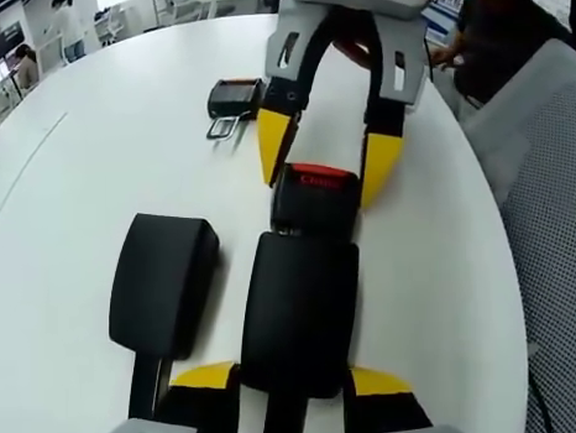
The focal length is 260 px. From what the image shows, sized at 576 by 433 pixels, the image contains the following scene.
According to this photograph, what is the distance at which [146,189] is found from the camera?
7.42 inches

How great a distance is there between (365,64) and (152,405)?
26.7 centimetres

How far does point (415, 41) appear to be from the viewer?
124 mm

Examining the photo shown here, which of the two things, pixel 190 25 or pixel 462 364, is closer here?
pixel 462 364

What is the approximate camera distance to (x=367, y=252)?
161 millimetres

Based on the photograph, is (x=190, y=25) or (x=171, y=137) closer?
(x=171, y=137)

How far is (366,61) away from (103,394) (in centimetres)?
29.8

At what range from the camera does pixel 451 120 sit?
25.7 centimetres

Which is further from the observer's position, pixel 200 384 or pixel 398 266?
pixel 398 266

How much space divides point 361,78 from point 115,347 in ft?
1.211

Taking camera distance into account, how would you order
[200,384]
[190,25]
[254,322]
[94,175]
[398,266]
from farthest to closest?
[190,25], [94,175], [398,266], [254,322], [200,384]

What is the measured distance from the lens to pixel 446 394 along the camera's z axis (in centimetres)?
10.9

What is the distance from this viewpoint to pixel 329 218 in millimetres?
146

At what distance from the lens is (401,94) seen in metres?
0.138

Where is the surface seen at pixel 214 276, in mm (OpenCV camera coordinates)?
(-45, 36, 151)

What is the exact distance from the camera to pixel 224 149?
212mm

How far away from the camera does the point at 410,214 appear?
0.179 metres

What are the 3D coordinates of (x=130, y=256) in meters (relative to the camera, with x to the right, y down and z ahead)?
(-0.087, 0.020, 0.124)

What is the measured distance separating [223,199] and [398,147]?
0.123 metres

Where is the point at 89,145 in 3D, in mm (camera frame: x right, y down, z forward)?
(-226, -87, 229)

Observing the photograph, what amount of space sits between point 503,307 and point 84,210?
1.146 feet

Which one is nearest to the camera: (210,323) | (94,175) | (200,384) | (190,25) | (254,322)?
(200,384)

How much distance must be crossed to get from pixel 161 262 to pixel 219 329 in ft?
0.162
